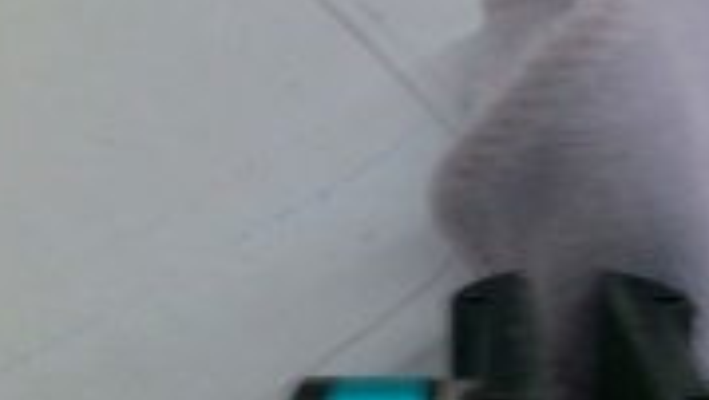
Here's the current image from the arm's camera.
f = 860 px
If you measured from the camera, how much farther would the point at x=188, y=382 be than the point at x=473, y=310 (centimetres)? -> Around 2.8 centimetres.
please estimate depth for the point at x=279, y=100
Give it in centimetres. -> Around 15.2 centimetres.
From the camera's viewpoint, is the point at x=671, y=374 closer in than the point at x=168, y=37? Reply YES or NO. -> YES.
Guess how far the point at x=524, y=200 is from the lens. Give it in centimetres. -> Around 11.6 centimetres.
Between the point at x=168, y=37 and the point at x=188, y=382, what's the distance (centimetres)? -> Around 7.0 centimetres.
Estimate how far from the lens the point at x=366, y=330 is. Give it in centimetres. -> Around 12.2 centimetres.
